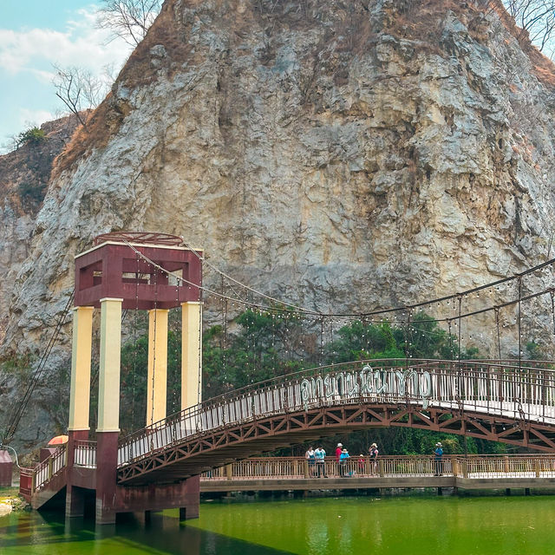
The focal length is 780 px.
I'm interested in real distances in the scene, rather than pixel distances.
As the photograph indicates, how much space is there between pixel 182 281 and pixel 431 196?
1678 cm

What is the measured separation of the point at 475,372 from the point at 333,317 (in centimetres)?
1902

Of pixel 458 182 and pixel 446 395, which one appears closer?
pixel 446 395

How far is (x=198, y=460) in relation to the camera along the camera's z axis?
19.6 m

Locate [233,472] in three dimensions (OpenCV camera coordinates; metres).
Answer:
(-1.42, 6.30, 25.23)

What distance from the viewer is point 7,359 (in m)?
34.2

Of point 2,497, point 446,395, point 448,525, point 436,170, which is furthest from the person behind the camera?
point 436,170

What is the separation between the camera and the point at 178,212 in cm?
3684

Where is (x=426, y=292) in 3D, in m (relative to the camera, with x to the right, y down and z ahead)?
(6.57, 0.67, 34.44)

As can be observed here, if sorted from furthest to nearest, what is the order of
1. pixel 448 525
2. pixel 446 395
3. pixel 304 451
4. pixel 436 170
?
1. pixel 436 170
2. pixel 304 451
3. pixel 448 525
4. pixel 446 395

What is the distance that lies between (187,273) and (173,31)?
21.7m

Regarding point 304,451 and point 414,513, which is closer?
point 414,513

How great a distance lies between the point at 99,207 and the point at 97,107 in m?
8.30

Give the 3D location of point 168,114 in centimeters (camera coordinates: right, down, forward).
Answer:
(-515, -770, 3691)

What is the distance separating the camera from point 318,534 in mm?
18297

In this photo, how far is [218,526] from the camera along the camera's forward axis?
64.2ft

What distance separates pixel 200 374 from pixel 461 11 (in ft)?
82.1

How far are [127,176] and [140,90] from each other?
15.6 feet

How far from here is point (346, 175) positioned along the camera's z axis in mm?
36906

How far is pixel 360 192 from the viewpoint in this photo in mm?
36594

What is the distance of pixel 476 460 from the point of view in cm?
2625

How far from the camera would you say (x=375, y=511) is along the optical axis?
72.0 feet

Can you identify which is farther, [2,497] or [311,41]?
[311,41]
